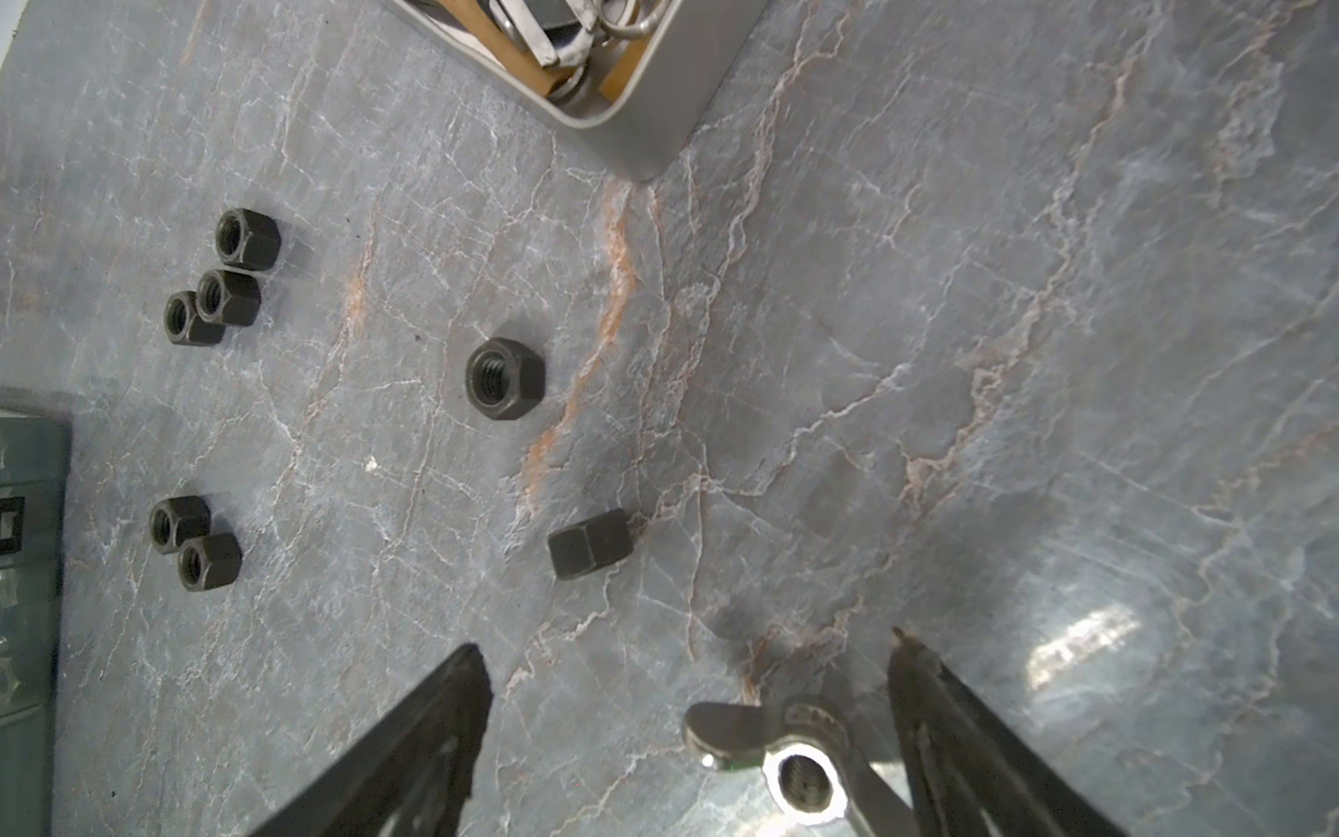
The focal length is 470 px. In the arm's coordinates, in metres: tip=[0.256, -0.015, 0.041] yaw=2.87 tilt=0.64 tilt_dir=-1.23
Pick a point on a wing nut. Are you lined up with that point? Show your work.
Wing nut: pixel (790, 747)
Going straight down, the gripper lands at: (731, 611)
Error right in the image ≈ 0.017 m
Error up in the image ≈ -0.020 m
Image right, in the arm's axes = (cos(yaw), sin(yaw)) = (cos(2.87), sin(2.87)) = (-0.963, 0.268)
Image up, in the arm's axes = (-sin(yaw), cos(yaw)) = (-0.268, -0.963)
Move = error right · image right + error up · image up = 0.017 · (-0.963, 0.268) + (-0.020) · (-0.268, -0.963) = (-0.011, 0.024) m
Target = tip + move = (0.256, -0.015) + (-0.011, 0.024) = (0.245, 0.009) m
Distance to move = √((-0.011)² + 0.024²) = 0.026 m
Lined up (within 0.02 m)? 0.026 ≥ 0.02, so no
